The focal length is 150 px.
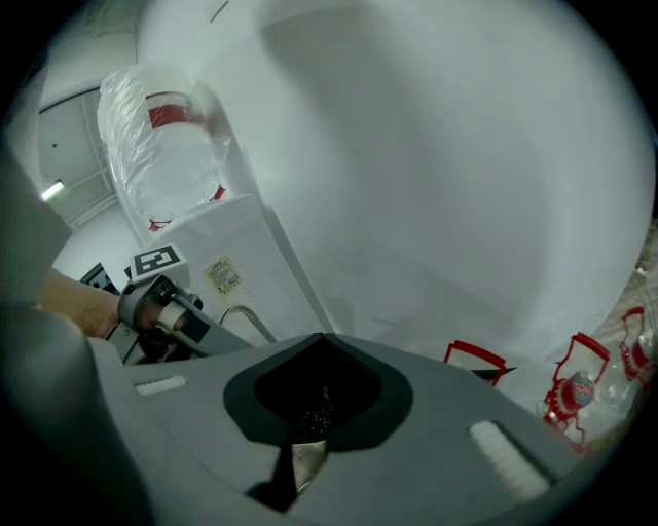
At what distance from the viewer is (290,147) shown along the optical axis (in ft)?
0.832

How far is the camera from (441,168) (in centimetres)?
17.5

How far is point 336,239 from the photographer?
33.6cm

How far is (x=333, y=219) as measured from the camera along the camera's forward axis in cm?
30.9

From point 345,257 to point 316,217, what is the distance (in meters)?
0.112

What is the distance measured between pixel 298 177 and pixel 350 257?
202 millimetres

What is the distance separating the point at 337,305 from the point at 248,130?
1.738 ft

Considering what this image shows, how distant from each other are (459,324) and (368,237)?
322 millimetres

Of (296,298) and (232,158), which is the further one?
(296,298)

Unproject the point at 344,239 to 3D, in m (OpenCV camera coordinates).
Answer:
(0.034, -0.047, 0.326)

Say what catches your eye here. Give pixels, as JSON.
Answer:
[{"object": "handle", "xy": [247, 321]}]

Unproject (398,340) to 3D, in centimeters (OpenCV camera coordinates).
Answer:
(23.0, 26.1, 46.0)

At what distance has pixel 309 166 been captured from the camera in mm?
263

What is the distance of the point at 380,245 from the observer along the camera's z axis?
0.296 m

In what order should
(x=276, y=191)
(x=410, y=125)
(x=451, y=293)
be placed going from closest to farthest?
1. (x=410, y=125)
2. (x=451, y=293)
3. (x=276, y=191)

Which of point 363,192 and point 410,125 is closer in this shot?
point 410,125

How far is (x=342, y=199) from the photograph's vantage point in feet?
0.905

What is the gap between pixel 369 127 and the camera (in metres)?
0.186
